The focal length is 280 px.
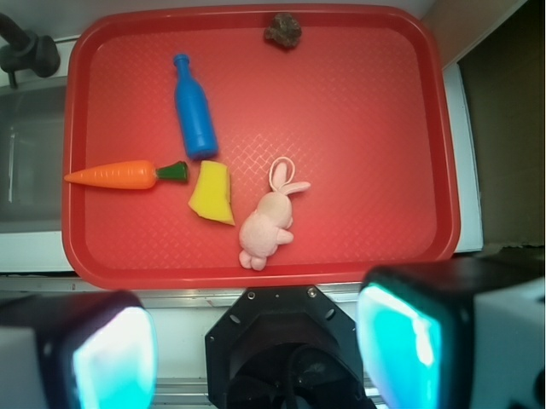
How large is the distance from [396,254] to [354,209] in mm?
66

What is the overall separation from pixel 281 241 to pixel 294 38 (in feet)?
0.734

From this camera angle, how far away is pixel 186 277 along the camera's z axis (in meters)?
0.275

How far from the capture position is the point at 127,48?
308 millimetres

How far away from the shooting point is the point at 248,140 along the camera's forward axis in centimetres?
30.2

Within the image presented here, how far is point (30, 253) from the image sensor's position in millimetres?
292

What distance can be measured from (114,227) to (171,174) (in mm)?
83

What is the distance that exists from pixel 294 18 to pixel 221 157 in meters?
0.178

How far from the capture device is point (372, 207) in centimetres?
29.9

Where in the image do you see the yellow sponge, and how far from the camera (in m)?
[214,194], 0.272 m

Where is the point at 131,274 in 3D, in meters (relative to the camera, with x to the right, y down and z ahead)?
(-0.128, 0.067, 0.279)

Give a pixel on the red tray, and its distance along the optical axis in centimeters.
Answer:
(409, 129), 30.8 centimeters

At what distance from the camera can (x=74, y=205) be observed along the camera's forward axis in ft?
0.928

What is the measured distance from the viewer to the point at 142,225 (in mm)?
292

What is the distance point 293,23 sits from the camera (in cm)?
30.2

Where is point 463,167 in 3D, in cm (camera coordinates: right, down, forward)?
(23.5, -4.7, 31.0)
